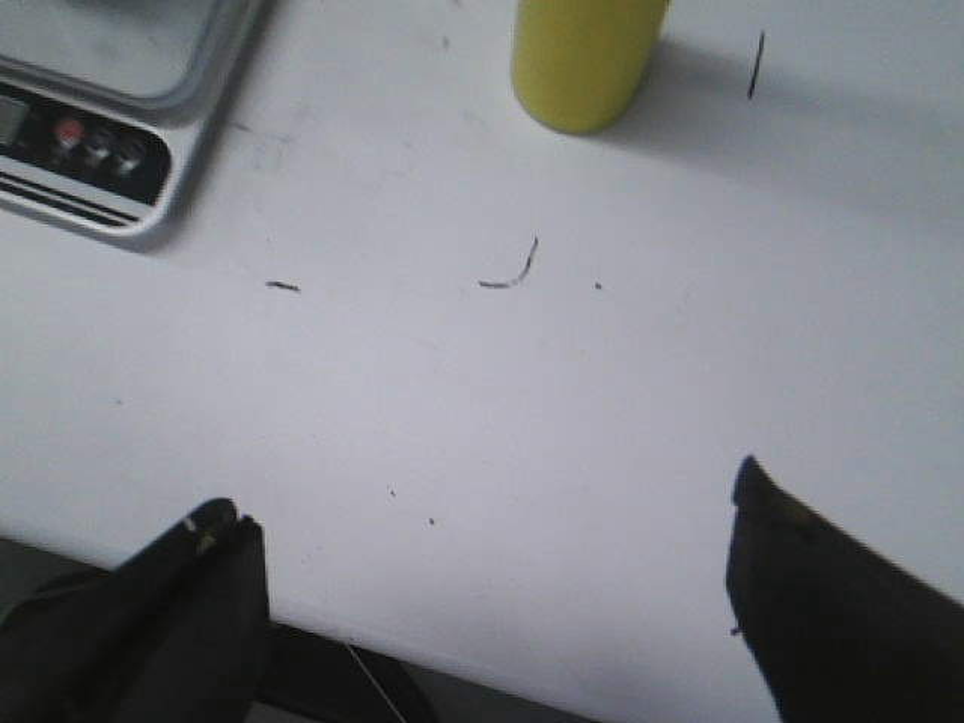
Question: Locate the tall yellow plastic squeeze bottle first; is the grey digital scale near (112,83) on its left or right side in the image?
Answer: Left.

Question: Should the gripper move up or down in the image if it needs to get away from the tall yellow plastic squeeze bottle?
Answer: Down.

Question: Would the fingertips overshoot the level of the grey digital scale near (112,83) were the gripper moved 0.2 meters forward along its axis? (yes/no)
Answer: No.

